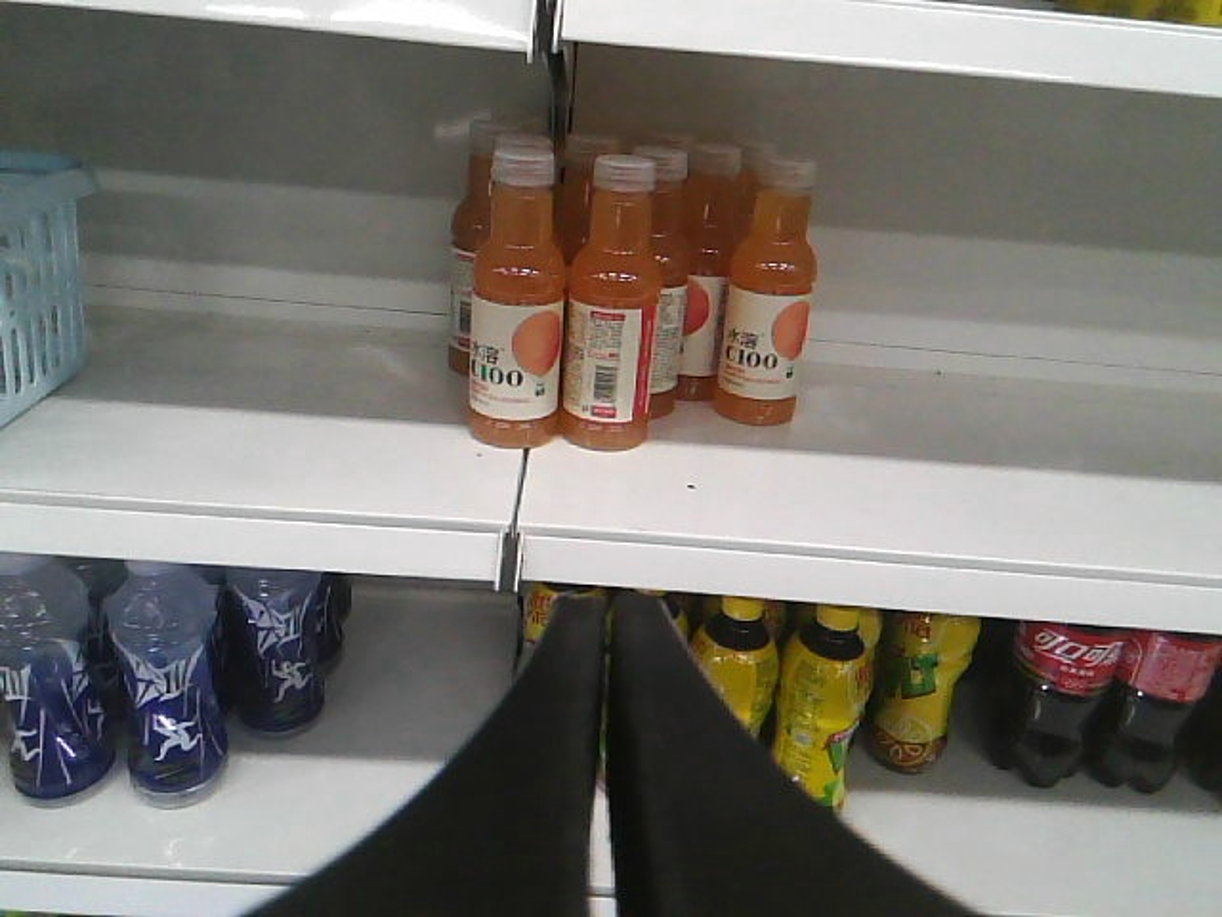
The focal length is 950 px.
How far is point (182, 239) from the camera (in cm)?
82.8
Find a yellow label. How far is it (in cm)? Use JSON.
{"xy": [821, 702], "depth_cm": 68.3}
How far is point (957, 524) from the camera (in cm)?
61.1
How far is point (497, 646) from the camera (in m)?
0.922
